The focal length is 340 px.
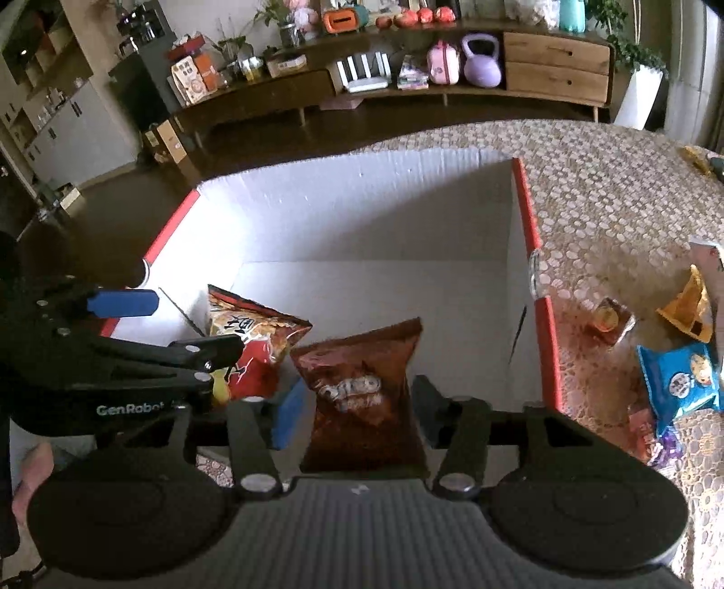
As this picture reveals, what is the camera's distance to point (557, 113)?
124.7 centimetres

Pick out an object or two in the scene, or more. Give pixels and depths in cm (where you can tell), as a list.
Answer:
- orange wrapper (688, 313)
- white cardboard box (362, 213): 27.3 cm
- blue cookie packet (679, 381)
- brown Oreo bag (362, 385)
- small brown packet (609, 320): 19.6 cm

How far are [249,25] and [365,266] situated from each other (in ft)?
6.912

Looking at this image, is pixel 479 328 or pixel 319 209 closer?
pixel 479 328

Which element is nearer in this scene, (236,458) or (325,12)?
(236,458)

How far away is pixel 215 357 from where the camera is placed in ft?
0.516

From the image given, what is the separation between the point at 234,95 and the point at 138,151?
1.226 meters

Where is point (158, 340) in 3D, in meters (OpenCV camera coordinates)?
(-0.164, 0.031, 0.244)

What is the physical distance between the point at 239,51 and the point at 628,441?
7.865ft

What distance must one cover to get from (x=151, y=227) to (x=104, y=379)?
1815 millimetres

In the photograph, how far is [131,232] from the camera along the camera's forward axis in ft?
5.180

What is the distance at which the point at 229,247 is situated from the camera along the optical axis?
1.091 feet

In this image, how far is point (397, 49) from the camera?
133.6cm

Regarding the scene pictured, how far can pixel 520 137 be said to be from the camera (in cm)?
39.4

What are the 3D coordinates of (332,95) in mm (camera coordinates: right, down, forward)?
(-129, -1066, 1510)

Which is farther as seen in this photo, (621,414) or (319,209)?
(319,209)

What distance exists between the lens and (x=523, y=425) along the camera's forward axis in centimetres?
7.8

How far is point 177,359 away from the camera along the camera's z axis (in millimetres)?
131
